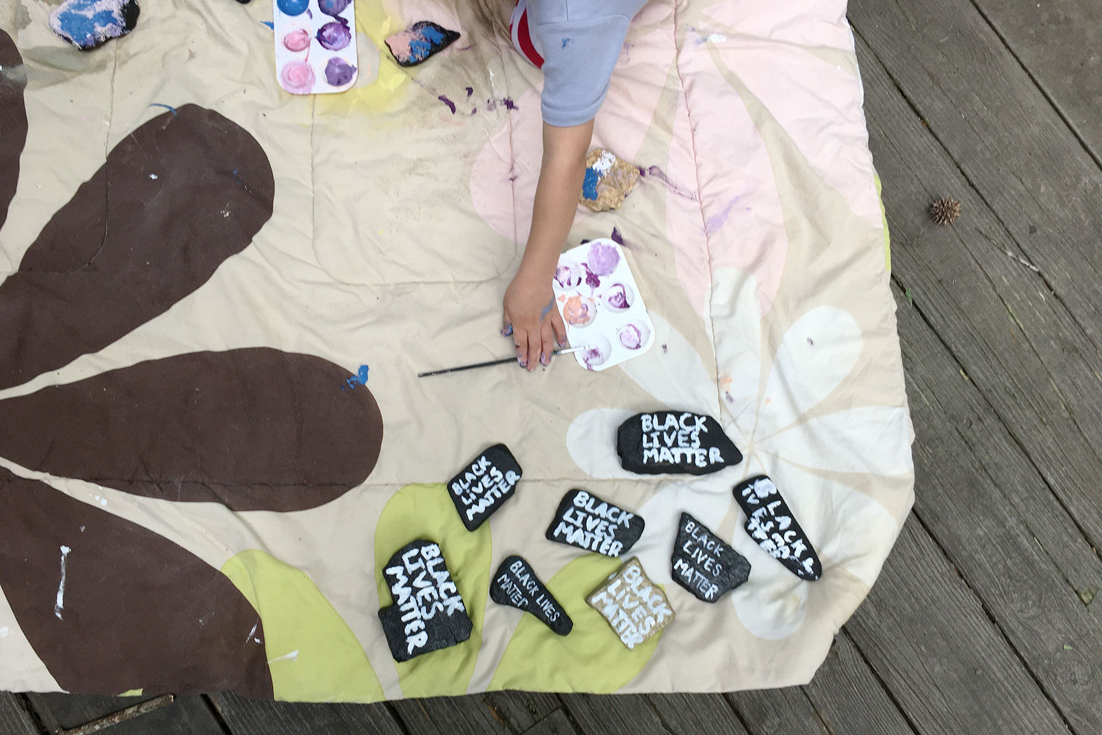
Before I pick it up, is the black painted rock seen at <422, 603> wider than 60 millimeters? Yes
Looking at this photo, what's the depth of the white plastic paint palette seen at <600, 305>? About 1022 millimeters
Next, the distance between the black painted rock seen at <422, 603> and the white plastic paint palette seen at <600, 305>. About 434 millimeters
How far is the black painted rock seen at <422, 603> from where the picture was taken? About 943 millimeters
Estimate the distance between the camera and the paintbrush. About 1006 millimeters
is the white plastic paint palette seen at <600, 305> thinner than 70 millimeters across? No
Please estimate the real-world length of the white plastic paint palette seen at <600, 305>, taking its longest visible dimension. About 162 millimeters
